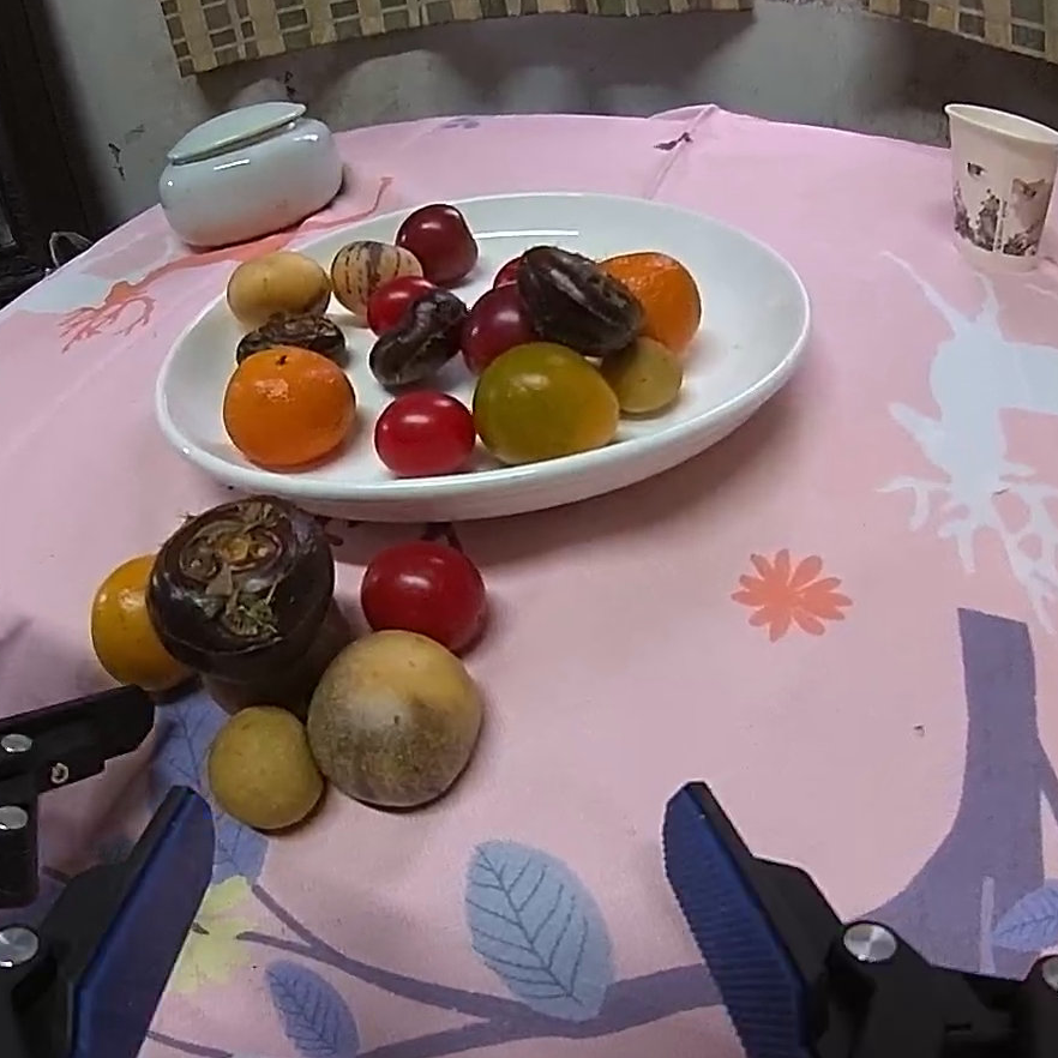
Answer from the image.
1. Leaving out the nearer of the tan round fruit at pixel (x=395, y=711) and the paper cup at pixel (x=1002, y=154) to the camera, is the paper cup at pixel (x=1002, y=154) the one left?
yes
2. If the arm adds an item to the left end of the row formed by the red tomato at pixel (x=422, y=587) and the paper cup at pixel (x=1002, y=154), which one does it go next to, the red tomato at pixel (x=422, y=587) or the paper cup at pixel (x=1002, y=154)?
the red tomato
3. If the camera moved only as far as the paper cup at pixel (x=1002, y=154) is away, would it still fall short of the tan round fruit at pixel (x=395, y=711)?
no
